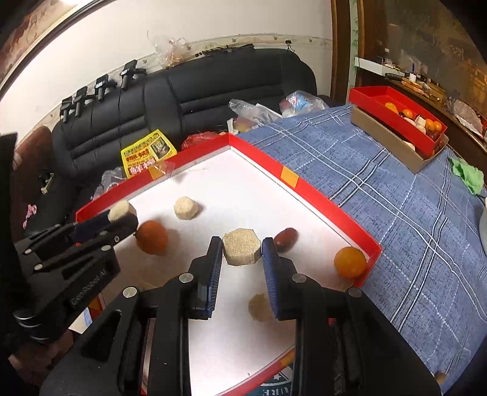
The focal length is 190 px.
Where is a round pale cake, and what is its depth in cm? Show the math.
Pixel: (186, 208)
Opposite edges: (178, 218), (191, 199)
Span in the image = √((191 - 178)² + (218 - 199)²) = 23 px
Physical span ≈ 2.6 cm
Depth = focal length · physical span / span in the image = 190 · 2.6 / 23 = 21.5 cm
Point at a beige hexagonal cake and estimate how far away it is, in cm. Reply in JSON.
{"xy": [122, 210], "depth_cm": 15.4}
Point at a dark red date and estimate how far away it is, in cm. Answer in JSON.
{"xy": [285, 239], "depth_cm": 17.1}
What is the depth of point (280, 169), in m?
0.23
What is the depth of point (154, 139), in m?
0.81
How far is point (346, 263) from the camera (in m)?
0.14
